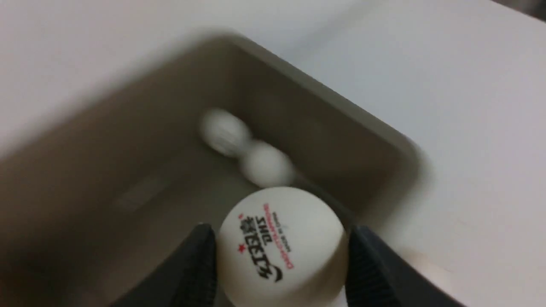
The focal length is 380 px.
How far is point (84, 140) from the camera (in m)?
0.301
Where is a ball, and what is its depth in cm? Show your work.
Location: (283, 246)
Opposite edges: (216, 246), (347, 246)
Size in pixels = 347 - 216 = 131 px
True size ~ 3.8 cm
Depth = focal length * true size / size in pixels = 380 * 3.8 / 131 = 11.0 cm
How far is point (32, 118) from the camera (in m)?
0.327
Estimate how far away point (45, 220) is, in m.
0.306
